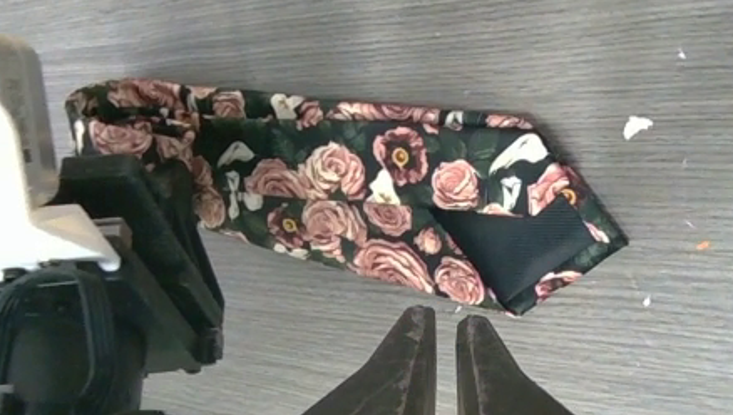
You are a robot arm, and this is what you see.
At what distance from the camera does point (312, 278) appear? 33.5 cm
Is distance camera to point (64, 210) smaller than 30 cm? yes
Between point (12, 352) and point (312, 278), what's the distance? 14.3 cm
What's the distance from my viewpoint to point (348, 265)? 30.9 cm
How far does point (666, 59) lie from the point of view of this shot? 22.3 cm
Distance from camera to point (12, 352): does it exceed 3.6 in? yes
